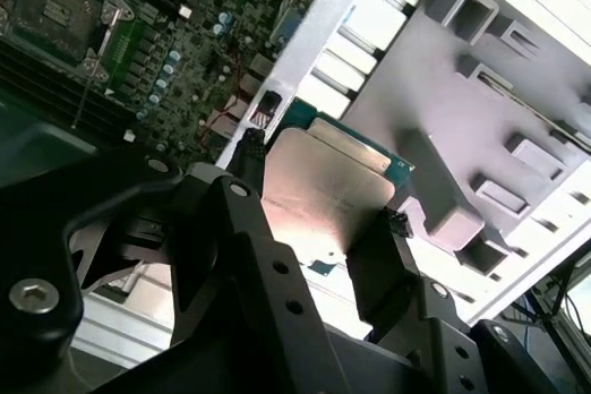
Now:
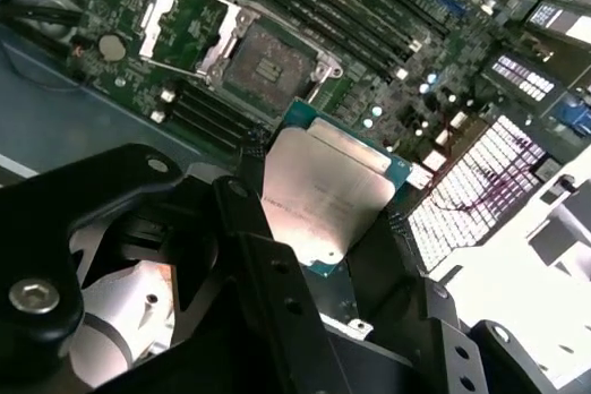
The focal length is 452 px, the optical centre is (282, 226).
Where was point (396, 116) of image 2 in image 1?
[200, 62]
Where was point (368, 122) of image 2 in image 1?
[168, 69]
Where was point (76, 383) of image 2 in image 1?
on the gripper
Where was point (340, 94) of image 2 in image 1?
[137, 39]
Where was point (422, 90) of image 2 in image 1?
[216, 31]
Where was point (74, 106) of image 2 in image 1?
out of view
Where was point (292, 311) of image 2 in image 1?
on the gripper
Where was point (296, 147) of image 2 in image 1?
moved
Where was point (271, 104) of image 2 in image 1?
[67, 51]
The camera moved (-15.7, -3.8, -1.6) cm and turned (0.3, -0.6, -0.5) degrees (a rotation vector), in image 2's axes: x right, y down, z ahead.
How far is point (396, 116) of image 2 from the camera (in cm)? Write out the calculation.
Same point in image 1: (200, 62)
Lens distortion: small
Without the rotation = (200, 62) rotated by (-0.3, 0.6, 0.5) degrees = (206, 64)
Parallax in x = 206 - 396 = -190 px
Pixels from centre = 206 - 282 = -76 px
Depth = (focal length * move right - pixels from centre * move ahead) / parallax = (452 * (-15.7) - (-76) * (-1.6)) / (-190) = (-7096.4 - 121.6) / (-190) = -7218 / (-190) = 38.0 cm
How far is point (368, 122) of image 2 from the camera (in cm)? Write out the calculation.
Same point in image 1: (168, 69)
Lens distortion: small
Without the rotation = (168, 69) rotated by (-0.3, 0.6, 0.5) degrees = (175, 71)
Parallax in x = 175 - 368 = -193 px
Pixels from centre = 175 - 282 = -107 px
Depth = (focal length * move right - pixels from centre * move ahead) / parallax = (452 * (-15.7) - (-107) * (-1.6)) / (-193) = (-7096.4 - 171.2) / (-193) = -7267.6 / (-193) = 37.7 cm
